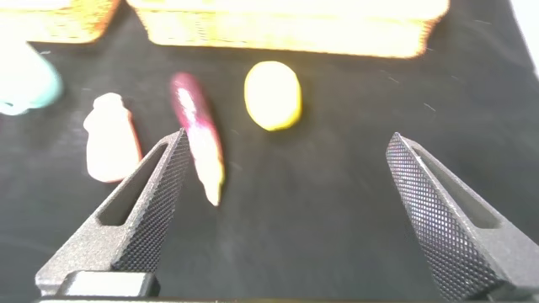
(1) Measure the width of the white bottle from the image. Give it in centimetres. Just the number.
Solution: 5.8
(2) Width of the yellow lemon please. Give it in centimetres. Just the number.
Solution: 6.4
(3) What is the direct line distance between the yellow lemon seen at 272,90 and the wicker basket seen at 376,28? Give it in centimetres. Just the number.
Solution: 15.7
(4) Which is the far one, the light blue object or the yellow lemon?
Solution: light blue object
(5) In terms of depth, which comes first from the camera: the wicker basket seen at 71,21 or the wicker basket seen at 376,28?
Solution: wicker basket seen at 376,28
